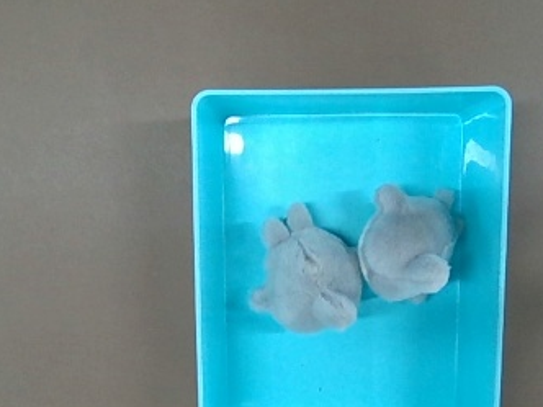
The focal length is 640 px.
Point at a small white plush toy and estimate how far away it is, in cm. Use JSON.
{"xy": [313, 291], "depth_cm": 52.6}
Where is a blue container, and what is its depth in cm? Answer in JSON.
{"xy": [363, 406], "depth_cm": 61.5}
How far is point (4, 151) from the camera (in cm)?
59.0
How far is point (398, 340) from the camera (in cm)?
60.6
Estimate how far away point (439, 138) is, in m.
0.580
